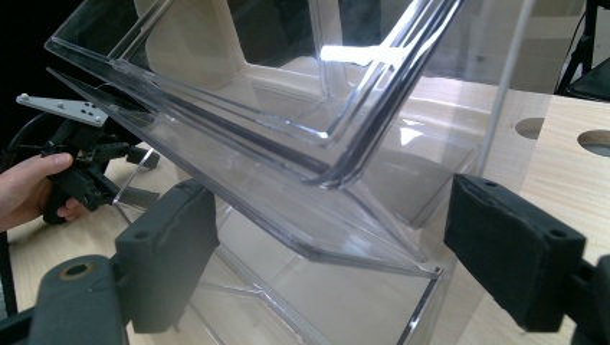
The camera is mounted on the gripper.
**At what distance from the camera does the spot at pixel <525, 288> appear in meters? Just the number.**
0.070

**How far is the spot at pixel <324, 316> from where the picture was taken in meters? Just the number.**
0.243

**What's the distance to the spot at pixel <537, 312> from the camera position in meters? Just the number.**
0.069

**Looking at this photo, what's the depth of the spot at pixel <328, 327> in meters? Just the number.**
0.236

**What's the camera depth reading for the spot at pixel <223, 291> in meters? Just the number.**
0.278

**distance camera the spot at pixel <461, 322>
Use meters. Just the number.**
0.207

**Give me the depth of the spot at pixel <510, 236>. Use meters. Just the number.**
0.074

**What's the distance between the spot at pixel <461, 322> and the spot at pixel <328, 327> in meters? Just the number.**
0.092

